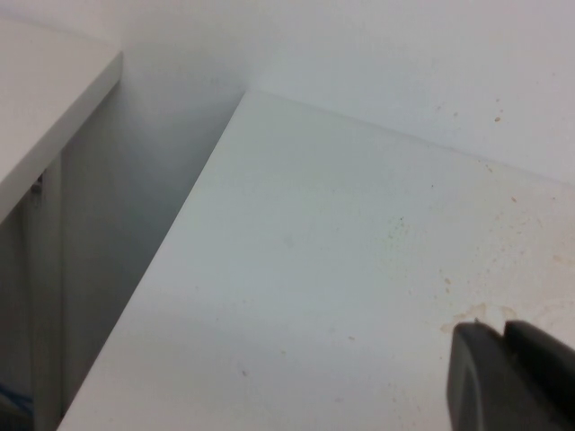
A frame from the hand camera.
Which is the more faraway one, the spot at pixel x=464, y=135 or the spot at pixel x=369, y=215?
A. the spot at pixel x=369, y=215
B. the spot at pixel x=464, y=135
B
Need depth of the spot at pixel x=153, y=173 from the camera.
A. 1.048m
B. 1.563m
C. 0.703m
C
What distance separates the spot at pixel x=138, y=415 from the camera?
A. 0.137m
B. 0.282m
B
